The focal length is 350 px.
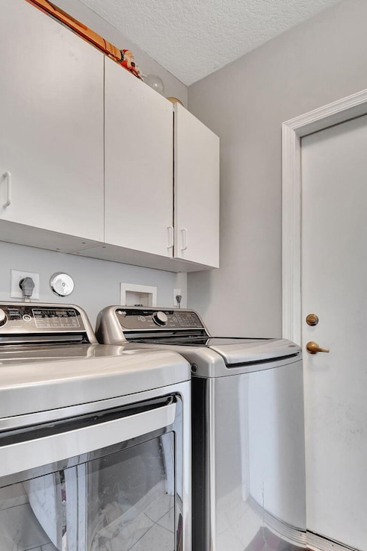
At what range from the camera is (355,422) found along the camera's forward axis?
1.59 metres

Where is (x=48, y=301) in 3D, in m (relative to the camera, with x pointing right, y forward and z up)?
(-0.60, 1.57, -0.12)

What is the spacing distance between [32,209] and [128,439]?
0.85m

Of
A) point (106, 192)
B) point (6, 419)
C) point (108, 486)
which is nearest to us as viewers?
point (6, 419)

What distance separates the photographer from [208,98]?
7.56 ft

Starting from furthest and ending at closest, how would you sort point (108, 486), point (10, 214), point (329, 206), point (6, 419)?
point (329, 206) > point (10, 214) > point (108, 486) > point (6, 419)

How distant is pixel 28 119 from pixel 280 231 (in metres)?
1.26

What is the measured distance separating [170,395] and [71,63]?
1.28 meters

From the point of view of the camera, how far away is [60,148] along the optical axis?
1.33 m

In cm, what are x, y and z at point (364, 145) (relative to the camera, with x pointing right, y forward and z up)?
(88, 172, 62)

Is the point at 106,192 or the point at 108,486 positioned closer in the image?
the point at 108,486

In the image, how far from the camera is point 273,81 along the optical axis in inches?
78.5

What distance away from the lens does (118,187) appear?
1.52 meters

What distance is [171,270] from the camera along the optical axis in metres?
2.16

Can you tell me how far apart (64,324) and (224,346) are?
2.02 ft

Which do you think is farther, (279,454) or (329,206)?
(329,206)

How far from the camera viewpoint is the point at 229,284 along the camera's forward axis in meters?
2.06

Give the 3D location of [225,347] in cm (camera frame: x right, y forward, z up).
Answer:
(14, 113, -24)

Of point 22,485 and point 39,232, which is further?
point 39,232

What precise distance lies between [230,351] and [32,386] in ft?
2.05

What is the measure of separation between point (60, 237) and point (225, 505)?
1.09 m

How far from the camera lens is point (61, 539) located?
0.68 metres

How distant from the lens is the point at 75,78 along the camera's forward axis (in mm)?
1390
